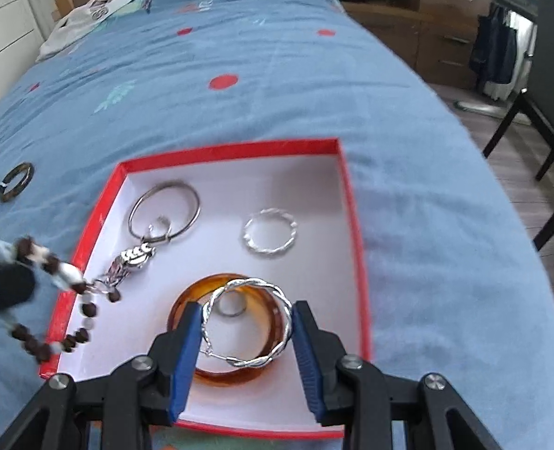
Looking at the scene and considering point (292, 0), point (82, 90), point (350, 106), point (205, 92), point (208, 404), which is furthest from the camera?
point (292, 0)

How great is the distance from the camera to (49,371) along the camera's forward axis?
13.0 centimetres

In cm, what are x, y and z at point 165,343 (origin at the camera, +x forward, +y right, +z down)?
(8.4, -3.6, 3.9)

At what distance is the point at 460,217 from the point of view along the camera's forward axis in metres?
0.21

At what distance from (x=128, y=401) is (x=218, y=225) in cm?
17.6

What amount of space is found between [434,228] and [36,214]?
1.345 ft

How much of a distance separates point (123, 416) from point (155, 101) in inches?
16.14

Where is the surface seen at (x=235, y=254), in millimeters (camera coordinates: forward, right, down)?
(209, -31, 22)

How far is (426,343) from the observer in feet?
0.51

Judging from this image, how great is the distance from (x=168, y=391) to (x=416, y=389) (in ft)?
0.24

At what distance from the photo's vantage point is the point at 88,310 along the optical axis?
4.97 inches

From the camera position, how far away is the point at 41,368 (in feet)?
0.41

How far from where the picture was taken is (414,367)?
14.7 centimetres

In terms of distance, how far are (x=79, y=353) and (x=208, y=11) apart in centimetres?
95.1

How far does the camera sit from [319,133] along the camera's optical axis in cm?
27.7

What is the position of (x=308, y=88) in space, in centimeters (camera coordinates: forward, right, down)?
(33.7, 4.3, -17.4)

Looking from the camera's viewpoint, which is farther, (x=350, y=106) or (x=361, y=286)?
(x=350, y=106)

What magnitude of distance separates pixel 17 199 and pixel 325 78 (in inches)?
18.19

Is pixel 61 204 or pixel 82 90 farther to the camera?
pixel 82 90

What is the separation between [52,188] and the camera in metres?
0.27

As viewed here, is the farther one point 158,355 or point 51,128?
point 51,128

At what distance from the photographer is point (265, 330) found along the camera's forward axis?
172mm

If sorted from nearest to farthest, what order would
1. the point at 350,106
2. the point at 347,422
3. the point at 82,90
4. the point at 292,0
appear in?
1. the point at 347,422
2. the point at 350,106
3. the point at 82,90
4. the point at 292,0
